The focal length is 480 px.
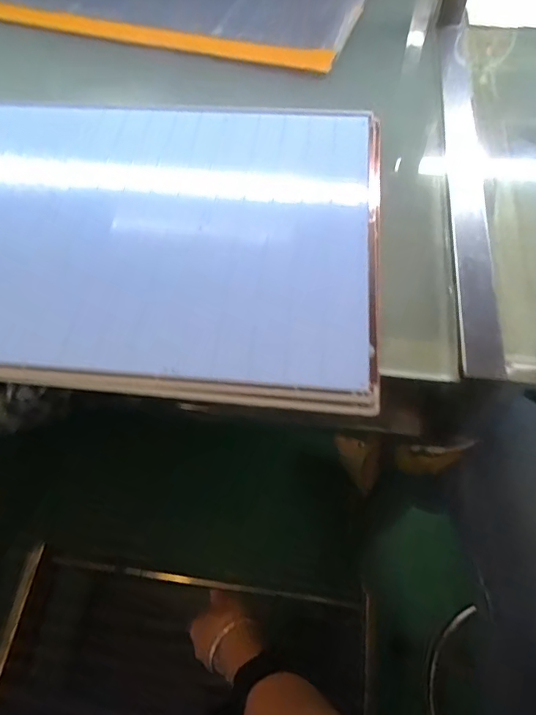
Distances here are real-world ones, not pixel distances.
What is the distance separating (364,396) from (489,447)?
0.227 m

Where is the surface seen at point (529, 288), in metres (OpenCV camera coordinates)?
(0.211, -0.056, 0.387)

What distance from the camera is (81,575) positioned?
0.789 meters

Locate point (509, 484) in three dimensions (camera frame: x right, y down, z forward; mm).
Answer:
(236, 124, 471)

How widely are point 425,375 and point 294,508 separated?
68.7 cm

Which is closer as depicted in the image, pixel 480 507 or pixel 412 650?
pixel 480 507

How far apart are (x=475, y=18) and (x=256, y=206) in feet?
1.434

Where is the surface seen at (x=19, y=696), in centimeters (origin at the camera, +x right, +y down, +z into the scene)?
(-32.3, 44.0, 63.5)

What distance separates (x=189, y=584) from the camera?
31.57 inches

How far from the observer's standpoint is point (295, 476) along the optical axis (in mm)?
977

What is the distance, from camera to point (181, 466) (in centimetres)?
94.1

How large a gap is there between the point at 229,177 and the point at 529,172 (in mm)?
538

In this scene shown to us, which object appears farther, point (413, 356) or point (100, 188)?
point (100, 188)

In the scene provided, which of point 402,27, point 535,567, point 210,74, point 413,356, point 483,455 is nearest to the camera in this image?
point 413,356

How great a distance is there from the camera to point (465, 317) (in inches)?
14.35

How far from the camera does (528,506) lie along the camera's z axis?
460mm

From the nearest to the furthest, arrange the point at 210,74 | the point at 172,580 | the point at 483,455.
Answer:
the point at 483,455, the point at 210,74, the point at 172,580

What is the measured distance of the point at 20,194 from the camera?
0.857m

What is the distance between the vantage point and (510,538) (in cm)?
44.7

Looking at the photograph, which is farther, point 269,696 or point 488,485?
point 488,485

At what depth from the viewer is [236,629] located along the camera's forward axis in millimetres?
501

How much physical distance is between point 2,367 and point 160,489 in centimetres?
61.3

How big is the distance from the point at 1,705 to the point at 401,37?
3.431 feet
